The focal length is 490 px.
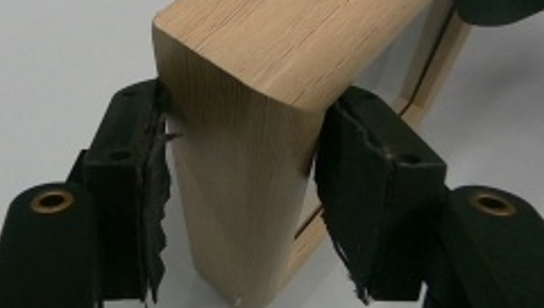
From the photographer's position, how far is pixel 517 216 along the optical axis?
6.9cm

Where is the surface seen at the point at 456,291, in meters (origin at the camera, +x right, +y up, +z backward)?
(0.022, -0.017, -0.066)

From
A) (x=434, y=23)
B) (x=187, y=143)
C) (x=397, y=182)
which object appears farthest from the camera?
(x=434, y=23)

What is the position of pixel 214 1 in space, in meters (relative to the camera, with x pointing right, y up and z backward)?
(-0.010, 0.026, -0.080)

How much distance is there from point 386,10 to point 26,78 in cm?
19.9

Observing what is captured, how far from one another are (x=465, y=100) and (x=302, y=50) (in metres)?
0.184

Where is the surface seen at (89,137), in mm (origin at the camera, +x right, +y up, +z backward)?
(-82, 7, -212)

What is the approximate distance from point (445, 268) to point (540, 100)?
20.6 centimetres

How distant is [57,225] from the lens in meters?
0.062

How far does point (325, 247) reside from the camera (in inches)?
7.68

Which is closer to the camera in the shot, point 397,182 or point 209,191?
point 397,182

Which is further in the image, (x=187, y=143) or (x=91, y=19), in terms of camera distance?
(x=91, y=19)

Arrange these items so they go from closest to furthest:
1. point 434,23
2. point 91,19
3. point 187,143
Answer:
point 187,143
point 434,23
point 91,19

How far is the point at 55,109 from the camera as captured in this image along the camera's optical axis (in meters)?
0.218

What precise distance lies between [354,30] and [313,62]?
1.0cm

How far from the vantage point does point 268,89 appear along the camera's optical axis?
0.072m

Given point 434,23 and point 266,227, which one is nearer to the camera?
point 266,227

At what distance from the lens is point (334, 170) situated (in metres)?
0.089

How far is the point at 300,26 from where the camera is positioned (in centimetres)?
7.9

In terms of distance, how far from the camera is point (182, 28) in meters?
0.076

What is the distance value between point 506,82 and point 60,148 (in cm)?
21.0

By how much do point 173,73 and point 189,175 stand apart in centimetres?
3.1

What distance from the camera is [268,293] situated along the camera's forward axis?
16.1 centimetres
